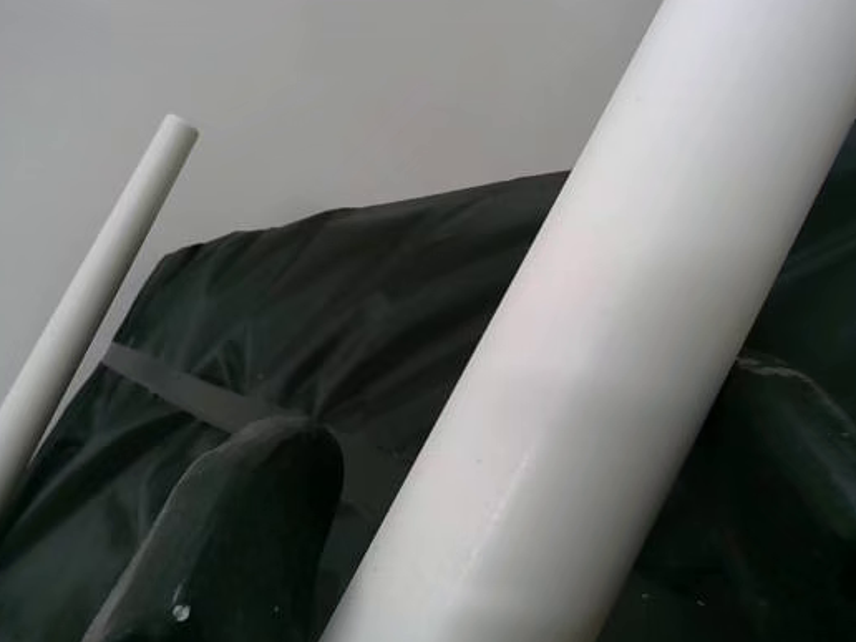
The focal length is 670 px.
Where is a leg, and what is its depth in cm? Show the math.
Pixel: (596, 349)
Opposite edges: (499, 306), (708, 412)
Apparent span = sqrt((708 - 499)^2 + (412 - 306)^2) = 234 px
True span ≈ 3.0 cm
Distance from the camera = focal length * true span / apparent span = 670 * 3.0 / 234 = 8.6 cm
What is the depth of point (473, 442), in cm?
8.2
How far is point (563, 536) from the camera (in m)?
0.076
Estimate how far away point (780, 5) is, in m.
0.084
